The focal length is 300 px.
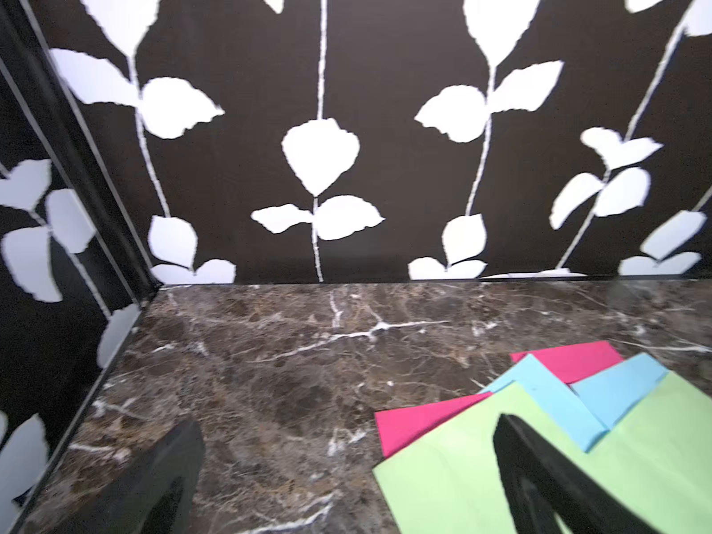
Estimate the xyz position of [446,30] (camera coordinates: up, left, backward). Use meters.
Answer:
(0.253, -0.102, -0.340)

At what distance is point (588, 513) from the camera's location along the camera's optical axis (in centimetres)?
6.4

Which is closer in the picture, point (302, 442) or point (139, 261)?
point (302, 442)

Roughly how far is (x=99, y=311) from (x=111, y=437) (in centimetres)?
18.8

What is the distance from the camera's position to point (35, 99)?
1.069ft

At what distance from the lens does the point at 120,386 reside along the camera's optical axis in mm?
357

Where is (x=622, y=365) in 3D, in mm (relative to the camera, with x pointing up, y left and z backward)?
(-122, -354, -415)

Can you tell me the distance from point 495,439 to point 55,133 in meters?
0.528

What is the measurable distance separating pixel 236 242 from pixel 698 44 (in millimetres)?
655

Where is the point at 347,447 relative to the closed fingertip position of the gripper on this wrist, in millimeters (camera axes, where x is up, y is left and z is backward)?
(-132, 6, -228)

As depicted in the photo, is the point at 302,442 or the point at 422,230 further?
the point at 422,230

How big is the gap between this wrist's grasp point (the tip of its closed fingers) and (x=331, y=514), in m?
0.251

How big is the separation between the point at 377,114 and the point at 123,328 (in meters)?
0.485

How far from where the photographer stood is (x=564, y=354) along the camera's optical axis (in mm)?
425

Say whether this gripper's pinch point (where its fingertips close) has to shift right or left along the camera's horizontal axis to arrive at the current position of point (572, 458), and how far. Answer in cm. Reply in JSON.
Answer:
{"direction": "right", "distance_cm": 23.1}

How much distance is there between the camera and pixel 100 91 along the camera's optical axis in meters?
0.350

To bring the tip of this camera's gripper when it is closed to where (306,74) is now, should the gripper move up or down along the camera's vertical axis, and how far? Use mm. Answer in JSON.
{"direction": "up", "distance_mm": 270}

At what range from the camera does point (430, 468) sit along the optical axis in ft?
1.022

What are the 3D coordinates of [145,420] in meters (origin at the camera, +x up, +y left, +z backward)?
(-0.161, 0.237, -0.330)

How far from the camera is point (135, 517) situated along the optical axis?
0.066 m

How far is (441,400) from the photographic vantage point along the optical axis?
0.368 meters

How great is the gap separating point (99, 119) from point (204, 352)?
0.313 meters

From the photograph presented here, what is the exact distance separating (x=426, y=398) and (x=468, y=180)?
29.6 cm

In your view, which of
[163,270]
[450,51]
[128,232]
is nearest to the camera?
[450,51]

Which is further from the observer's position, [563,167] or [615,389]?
[563,167]

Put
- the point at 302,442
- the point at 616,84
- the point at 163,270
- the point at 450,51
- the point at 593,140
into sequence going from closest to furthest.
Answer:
1. the point at 302,442
2. the point at 450,51
3. the point at 616,84
4. the point at 593,140
5. the point at 163,270

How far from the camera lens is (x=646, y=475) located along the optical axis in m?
0.321
